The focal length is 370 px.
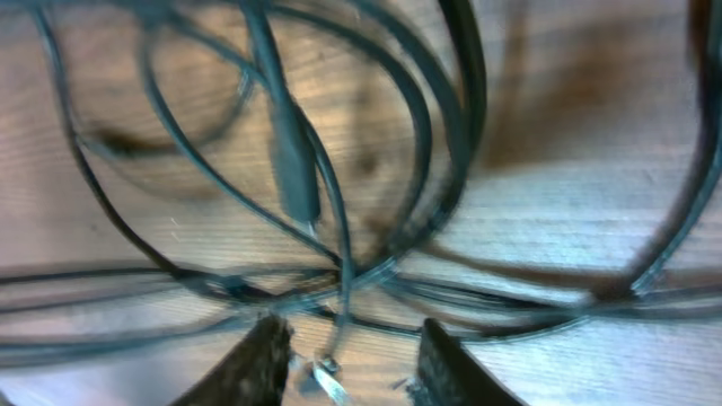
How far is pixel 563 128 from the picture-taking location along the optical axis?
0.334 ft

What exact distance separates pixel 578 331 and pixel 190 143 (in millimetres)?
175

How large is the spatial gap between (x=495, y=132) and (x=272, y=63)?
0.081 meters

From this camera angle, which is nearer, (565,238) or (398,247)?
(565,238)

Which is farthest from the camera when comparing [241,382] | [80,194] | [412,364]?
[80,194]

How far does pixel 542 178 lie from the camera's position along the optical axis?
0.110 metres

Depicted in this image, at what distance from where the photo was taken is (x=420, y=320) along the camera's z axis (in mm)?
156

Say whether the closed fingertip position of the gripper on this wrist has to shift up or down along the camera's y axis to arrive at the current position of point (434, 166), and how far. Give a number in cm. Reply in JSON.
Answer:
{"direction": "up", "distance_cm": 4.7}

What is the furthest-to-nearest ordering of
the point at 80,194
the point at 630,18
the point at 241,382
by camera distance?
the point at 80,194
the point at 630,18
the point at 241,382

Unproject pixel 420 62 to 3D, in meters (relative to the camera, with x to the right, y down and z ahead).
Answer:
(0.019, -0.042, 0.110)

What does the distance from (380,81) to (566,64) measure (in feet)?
0.173

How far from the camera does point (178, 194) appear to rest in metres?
0.188

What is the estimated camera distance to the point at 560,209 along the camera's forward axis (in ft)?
0.367

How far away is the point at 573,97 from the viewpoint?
98mm

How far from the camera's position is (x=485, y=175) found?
0.384 ft

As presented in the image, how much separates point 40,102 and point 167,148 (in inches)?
3.87

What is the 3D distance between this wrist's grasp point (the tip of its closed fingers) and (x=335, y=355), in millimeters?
108

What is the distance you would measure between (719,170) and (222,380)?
0.123 m

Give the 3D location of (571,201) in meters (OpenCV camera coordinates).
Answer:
(0.064, 0.000, 0.109)

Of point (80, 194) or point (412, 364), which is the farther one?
point (80, 194)

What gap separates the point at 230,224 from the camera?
0.595ft

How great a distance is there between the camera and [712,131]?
88 millimetres

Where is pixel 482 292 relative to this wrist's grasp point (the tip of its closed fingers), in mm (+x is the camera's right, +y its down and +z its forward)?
(47, -1, 42)

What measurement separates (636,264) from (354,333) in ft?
0.387

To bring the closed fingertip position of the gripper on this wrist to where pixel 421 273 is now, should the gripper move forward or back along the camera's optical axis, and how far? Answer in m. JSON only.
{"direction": "forward", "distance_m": 0.050}

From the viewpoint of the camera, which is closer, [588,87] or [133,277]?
[588,87]

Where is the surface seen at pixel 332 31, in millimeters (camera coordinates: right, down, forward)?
(-8, -55, 118)
